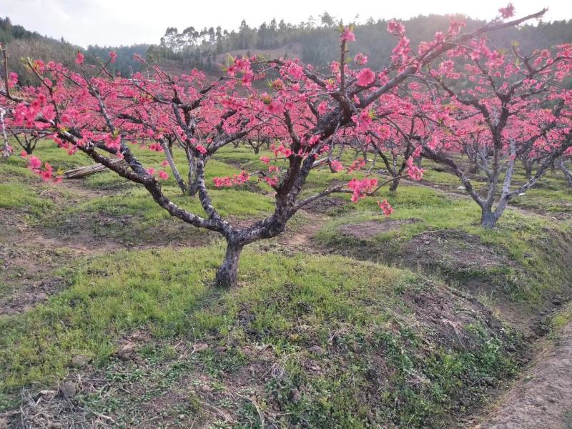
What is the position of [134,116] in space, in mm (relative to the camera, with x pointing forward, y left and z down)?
(11305, 4933, -3192)

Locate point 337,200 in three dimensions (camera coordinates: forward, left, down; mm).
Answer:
(16641, -2477, -666)

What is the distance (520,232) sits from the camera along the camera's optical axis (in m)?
11.8

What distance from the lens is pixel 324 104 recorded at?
8617mm

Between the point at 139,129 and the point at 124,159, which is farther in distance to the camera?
the point at 139,129

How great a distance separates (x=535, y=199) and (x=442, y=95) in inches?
471

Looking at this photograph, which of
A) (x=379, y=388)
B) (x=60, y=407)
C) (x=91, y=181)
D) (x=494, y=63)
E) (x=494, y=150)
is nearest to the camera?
(x=60, y=407)

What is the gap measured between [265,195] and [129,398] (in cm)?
1272

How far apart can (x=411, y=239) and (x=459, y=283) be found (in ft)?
7.67

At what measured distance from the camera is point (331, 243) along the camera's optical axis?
37.1 ft

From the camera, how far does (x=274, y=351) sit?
546 cm

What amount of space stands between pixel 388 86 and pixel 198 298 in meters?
5.00

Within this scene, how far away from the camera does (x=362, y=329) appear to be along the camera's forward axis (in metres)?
6.08

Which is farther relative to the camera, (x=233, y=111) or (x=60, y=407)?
(x=233, y=111)

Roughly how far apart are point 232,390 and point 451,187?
20675 millimetres

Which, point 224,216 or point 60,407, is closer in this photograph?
point 60,407

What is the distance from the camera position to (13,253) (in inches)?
334

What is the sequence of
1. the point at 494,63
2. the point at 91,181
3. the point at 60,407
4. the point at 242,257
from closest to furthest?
the point at 60,407 → the point at 494,63 → the point at 242,257 → the point at 91,181

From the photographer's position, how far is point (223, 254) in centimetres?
891

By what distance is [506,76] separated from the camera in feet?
38.8

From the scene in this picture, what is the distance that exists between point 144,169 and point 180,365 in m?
3.26

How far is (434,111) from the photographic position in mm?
7832

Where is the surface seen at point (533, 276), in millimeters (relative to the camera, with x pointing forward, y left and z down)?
(9547, -6773, 1696)
